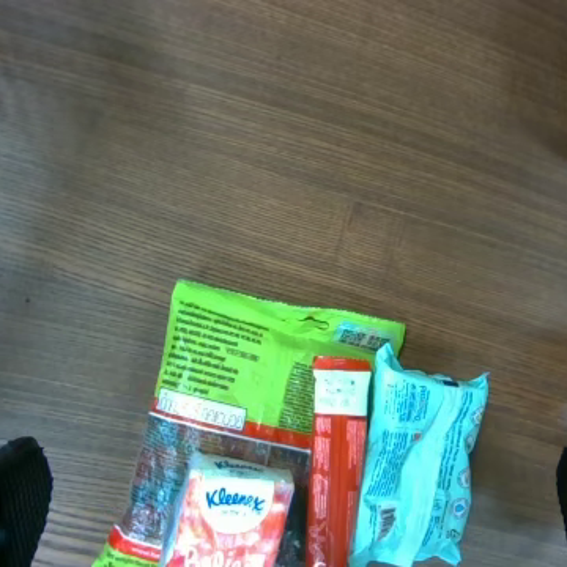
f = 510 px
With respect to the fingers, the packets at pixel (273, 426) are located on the left.
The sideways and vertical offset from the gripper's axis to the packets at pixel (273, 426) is 1.8 centimetres to the left and 12.2 centimetres down.
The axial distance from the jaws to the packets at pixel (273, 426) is 14.8 centimetres.
